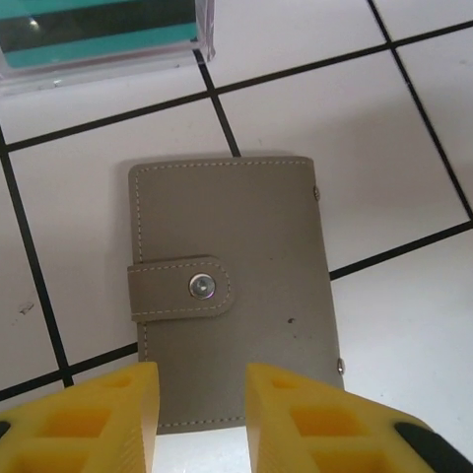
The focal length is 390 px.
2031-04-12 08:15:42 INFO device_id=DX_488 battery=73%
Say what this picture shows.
It shows your yellow gripper fingers near a closed grey-brown case on white tiles, with part of a clear, teal-striped plastic item at the top left.

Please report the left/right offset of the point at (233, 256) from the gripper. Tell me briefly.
That's 1.3 cm to the right.

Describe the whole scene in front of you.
A grey-brown wallet-like case with pale stitching and a metal snap lies on white tiles with dark lines between them. Part of a clear plastic item with teal and dark stripes shows at the top left. Your two yellow gripper fingers reach in from the bottom edge.

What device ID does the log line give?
The device ID in the log line is DX_488.

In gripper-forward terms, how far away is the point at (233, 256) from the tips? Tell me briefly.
Looks like 7.4 cm.

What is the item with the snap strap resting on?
It is lying on a white tiled surface with dark grout lines.

